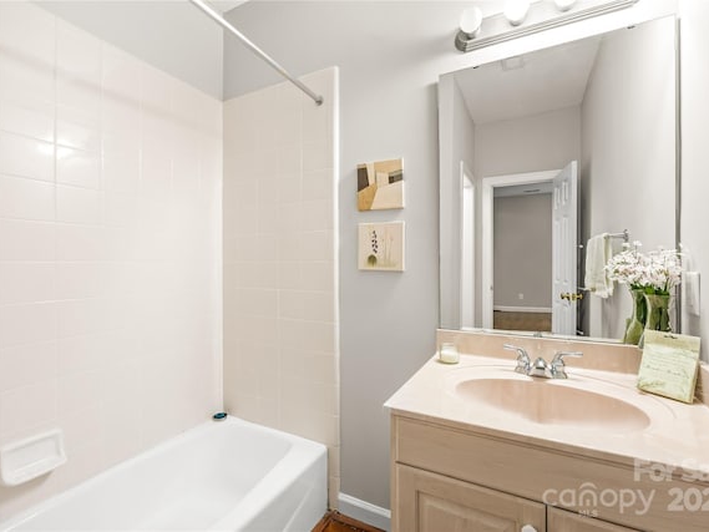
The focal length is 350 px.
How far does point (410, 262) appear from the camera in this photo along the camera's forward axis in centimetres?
149

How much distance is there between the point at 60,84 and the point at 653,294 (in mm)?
2116

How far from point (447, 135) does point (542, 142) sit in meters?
0.34

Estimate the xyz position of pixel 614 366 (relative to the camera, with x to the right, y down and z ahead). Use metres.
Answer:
(0.85, 0.33, 1.13)

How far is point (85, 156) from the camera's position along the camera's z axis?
1394 millimetres

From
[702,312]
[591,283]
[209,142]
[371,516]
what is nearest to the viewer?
[702,312]

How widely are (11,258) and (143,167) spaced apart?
0.61 m

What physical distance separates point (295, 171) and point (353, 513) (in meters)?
1.62

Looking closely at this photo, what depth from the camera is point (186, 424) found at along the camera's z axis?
5.87 feet

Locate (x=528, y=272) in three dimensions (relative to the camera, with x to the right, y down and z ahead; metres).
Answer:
(0.65, 0.02, 1.29)

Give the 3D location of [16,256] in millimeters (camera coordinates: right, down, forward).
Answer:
(-1134, -34, 1217)

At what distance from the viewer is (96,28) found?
144cm

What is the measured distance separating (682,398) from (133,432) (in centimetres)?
197

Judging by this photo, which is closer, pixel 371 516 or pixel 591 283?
pixel 591 283

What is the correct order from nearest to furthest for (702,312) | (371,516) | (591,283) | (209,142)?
(702,312), (591,283), (371,516), (209,142)

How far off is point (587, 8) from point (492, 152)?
0.53 meters

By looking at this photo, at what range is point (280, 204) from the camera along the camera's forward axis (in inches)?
69.9

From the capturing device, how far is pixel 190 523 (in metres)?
1.51

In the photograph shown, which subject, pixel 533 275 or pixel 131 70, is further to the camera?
pixel 131 70

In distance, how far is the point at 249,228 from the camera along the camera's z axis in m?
1.88

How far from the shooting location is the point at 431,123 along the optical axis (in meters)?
1.43

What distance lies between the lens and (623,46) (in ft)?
3.65

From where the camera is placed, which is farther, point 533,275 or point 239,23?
point 239,23
